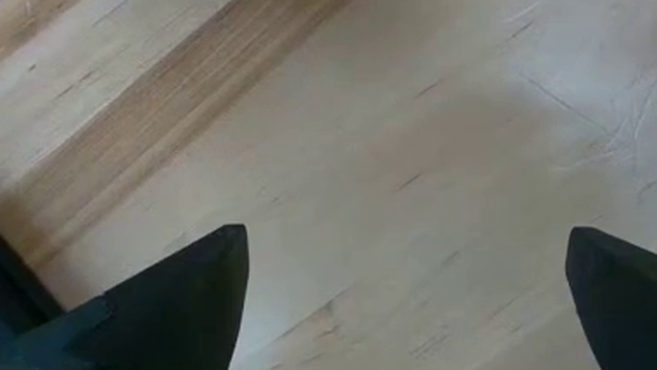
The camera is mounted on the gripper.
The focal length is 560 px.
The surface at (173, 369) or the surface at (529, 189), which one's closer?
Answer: surface at (173, 369)
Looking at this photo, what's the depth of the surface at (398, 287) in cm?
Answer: 18.3
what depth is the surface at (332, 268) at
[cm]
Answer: 18.5
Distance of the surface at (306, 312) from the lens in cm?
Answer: 18.7
